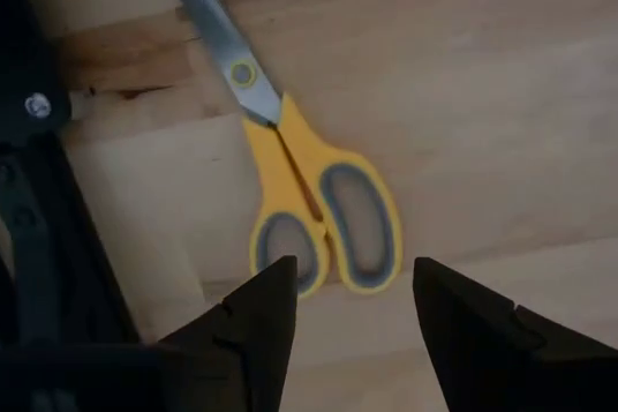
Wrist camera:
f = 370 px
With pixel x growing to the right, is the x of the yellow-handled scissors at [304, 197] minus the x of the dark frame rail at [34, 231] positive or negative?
positive
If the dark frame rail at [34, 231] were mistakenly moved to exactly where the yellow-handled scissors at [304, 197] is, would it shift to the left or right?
right
